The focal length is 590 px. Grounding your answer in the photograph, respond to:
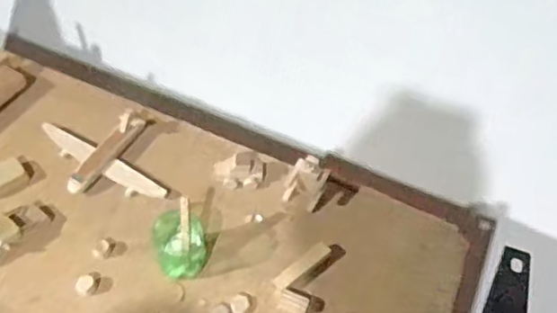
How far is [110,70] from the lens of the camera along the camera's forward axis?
127.2 cm

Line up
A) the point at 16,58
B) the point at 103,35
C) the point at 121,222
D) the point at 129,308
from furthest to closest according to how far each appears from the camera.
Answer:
the point at 103,35
the point at 16,58
the point at 121,222
the point at 129,308

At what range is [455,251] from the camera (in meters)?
0.715

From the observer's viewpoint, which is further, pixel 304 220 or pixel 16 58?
pixel 16 58

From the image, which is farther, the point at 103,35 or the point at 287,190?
the point at 103,35

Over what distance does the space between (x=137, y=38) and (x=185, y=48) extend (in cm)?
10.3

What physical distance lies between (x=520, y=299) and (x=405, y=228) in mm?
153

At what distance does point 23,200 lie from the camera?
737 millimetres

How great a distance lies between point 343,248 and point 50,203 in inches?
14.55

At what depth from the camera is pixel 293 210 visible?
0.755 meters

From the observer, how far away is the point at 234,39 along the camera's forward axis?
127.5 centimetres

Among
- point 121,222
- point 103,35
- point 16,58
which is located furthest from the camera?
point 103,35

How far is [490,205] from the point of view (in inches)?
41.88

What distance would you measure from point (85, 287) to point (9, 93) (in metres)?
0.315

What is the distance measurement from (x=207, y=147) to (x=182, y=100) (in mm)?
461

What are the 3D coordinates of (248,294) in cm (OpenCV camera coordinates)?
(-3.5, 16.0, 68.7)

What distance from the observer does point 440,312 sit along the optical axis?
67.4 centimetres

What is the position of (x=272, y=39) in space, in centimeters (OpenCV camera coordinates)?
(-1.3, -25.2, 127.4)

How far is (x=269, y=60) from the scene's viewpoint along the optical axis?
1.292 m

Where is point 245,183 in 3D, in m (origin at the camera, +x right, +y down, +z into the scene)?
(-0.042, 0.035, 0.759)

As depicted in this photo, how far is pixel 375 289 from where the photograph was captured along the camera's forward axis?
2.264ft

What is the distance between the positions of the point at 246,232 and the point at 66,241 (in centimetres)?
21.8
